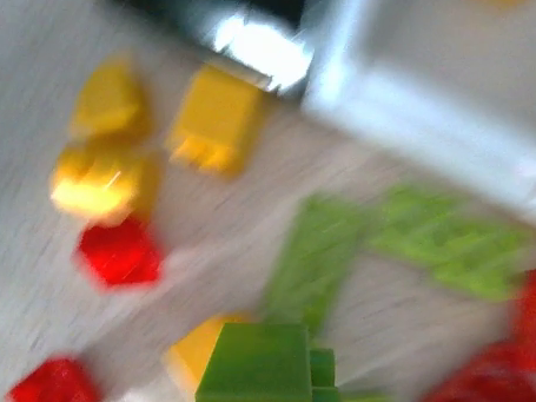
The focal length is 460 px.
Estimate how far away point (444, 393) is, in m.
0.197
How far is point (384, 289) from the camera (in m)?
0.226
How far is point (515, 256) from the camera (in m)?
0.199
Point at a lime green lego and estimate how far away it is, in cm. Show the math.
Location: (316, 257)
Opposite edges: (282, 250), (344, 277)
Size in the image = √((344 − 282)² + (277 − 250)²) = 68 px
Physical size ≈ 3.2 cm
Depth = focal length × physical size / size in the image = 460 × 3.2 / 68 = 21.6 cm
